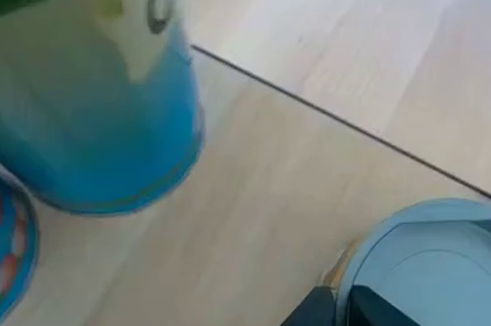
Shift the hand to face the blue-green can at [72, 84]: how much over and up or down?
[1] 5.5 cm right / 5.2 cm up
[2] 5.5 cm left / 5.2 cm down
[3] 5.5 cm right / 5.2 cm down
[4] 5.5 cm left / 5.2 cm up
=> [4]
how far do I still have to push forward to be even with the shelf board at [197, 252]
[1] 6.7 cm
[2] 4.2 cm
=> [2]
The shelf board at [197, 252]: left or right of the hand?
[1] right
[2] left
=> [2]
